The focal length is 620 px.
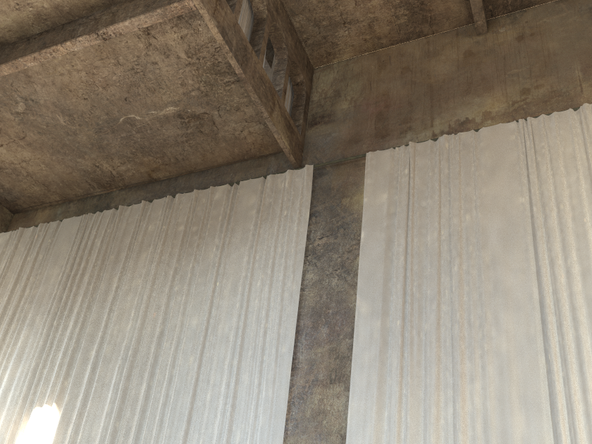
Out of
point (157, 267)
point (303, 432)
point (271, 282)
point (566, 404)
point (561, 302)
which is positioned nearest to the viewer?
point (566, 404)

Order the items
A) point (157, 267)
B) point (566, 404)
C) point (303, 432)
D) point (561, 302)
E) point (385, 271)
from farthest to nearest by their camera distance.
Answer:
point (157, 267) > point (385, 271) > point (303, 432) > point (561, 302) > point (566, 404)

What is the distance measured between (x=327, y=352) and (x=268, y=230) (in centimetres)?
262

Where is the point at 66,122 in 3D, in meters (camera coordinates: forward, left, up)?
(12.00, 4.29, 1.83)

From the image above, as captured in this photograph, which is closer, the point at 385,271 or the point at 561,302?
the point at 561,302

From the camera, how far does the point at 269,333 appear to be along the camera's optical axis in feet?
30.6

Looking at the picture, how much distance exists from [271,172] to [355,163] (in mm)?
1677

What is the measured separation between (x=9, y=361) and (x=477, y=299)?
8.48 metres

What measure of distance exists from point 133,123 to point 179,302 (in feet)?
11.8

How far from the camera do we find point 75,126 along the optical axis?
12.0 meters

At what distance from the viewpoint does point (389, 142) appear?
36.1 feet

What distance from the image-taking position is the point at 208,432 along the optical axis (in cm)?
871

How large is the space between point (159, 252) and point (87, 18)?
3.97 meters

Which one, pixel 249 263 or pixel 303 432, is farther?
pixel 249 263

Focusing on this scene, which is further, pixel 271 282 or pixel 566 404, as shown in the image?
pixel 271 282

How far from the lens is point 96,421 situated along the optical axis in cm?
967

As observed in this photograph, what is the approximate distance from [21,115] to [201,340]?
18.8 ft

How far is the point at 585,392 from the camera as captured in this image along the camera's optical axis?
6.96 m

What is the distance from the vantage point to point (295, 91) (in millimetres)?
12576

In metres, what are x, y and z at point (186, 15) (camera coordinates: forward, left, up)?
(9.88, 1.66, 3.11)

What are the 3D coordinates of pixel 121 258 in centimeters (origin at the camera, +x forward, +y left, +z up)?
(1182, 330, -70)

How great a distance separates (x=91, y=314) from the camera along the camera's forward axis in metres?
11.3

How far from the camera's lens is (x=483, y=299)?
822 centimetres
